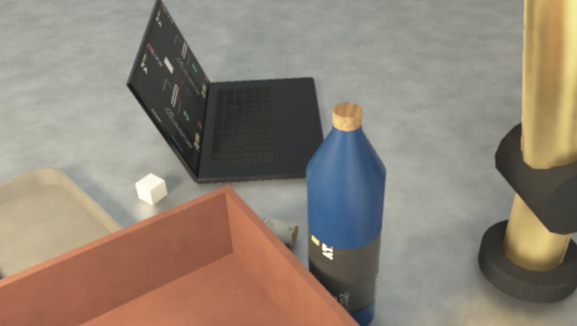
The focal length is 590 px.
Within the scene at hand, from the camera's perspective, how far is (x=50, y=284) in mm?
725

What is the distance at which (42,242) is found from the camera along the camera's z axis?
912 millimetres

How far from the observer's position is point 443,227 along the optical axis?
2.979 feet

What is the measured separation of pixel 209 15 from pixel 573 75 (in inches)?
45.31

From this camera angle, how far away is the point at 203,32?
1.506m

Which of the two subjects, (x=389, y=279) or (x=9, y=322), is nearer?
(x=9, y=322)

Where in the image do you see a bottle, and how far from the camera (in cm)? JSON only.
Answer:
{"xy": [346, 214], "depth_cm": 63.4}

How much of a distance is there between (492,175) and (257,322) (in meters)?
0.488

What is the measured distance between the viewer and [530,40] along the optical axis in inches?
23.94

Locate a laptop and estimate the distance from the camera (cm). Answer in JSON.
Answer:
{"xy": [223, 113], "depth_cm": 117.3}

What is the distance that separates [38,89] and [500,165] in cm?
99.4

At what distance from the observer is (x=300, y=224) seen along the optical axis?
36.49 inches

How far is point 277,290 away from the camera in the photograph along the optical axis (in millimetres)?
771

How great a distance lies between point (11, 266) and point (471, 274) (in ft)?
2.184

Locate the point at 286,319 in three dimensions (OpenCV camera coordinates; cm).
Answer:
(-0.2, 20.5, 77.8)

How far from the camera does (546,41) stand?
589 mm

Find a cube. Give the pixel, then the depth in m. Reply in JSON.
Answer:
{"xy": [151, 188], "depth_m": 0.960}

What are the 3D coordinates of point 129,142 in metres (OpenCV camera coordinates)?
(-0.300, -0.038, 1.125)
